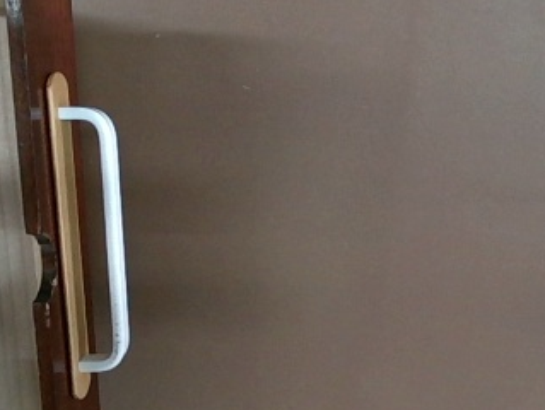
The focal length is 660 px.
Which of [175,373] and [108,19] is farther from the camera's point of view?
[175,373]

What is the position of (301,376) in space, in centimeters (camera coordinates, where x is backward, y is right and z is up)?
(-58.5, 2.6, -15.3)

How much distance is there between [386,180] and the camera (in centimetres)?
54.5

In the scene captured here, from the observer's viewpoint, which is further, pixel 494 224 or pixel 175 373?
pixel 175 373

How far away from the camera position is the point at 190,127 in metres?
0.55

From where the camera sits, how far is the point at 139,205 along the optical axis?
1.852ft

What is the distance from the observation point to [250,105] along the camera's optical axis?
1.775 ft

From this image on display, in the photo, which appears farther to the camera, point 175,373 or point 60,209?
point 175,373

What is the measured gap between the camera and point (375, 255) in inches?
21.99

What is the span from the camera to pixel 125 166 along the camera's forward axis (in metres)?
0.56

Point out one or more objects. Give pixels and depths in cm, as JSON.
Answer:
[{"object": "white U-shaped handle", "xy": [115, 243], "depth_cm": 41.1}]

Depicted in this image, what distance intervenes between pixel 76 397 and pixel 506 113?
1.263ft

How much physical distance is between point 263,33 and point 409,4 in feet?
0.38

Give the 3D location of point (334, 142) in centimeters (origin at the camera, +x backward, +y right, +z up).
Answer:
(-54.2, 5.0, 5.1)

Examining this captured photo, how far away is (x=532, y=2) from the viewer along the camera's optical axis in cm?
50.9

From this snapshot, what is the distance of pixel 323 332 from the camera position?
57.6cm

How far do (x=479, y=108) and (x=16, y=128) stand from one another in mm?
345

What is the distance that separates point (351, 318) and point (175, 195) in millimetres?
184
